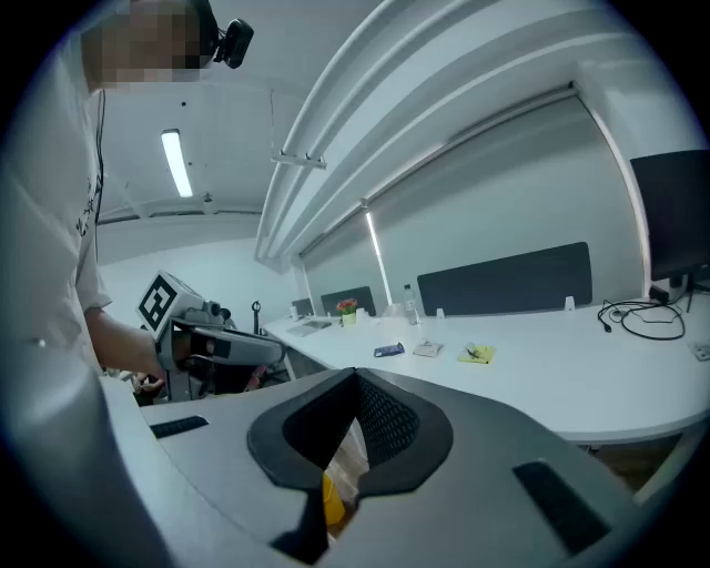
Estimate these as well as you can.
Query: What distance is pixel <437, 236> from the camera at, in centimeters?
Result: 103.9
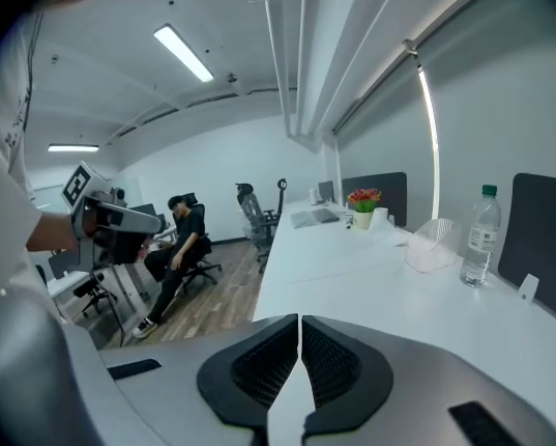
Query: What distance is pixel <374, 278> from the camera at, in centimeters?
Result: 31.7
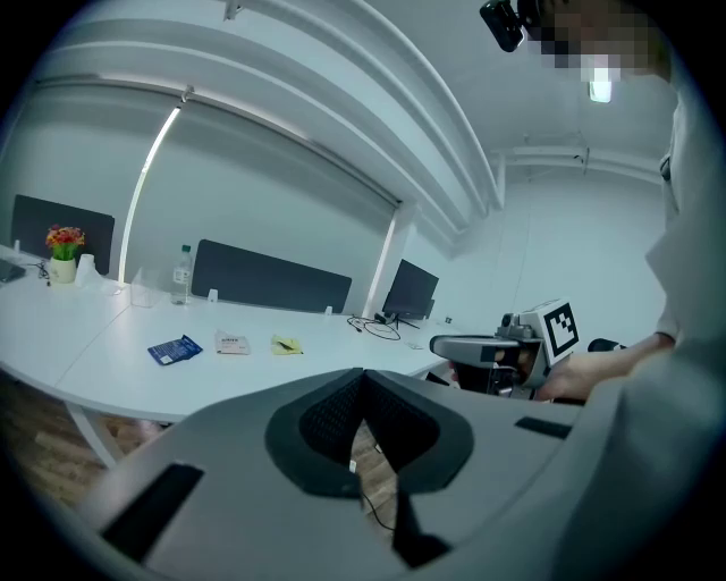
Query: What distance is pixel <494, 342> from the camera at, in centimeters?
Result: 17.0
